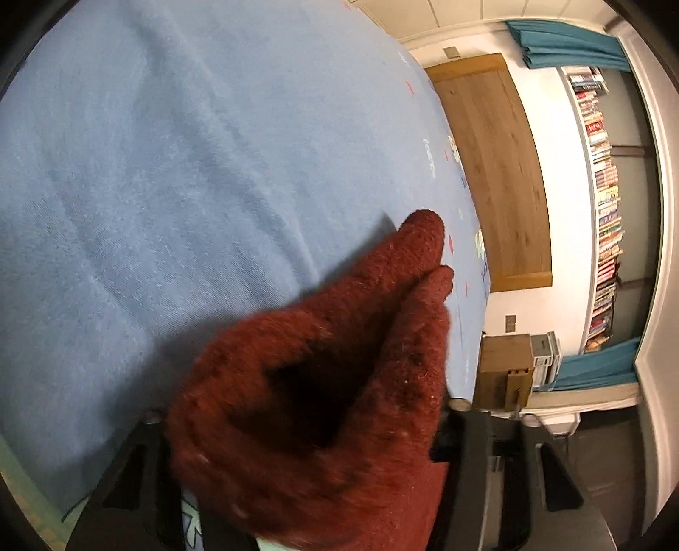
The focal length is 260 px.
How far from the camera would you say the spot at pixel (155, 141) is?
9.2 centimetres

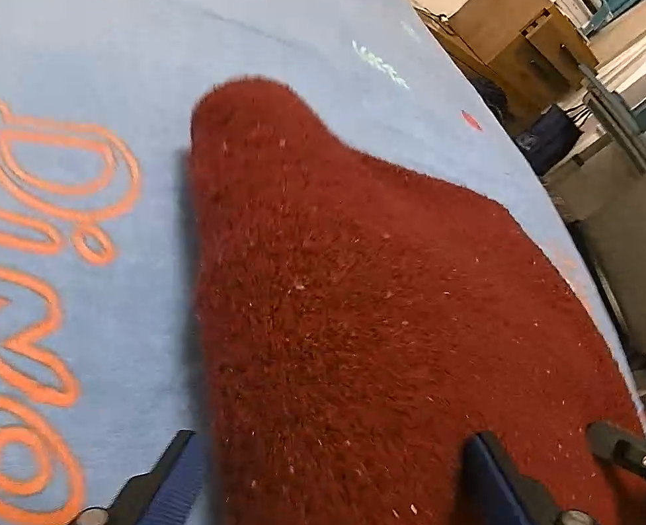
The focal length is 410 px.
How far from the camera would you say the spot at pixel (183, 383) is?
15.0 centimetres

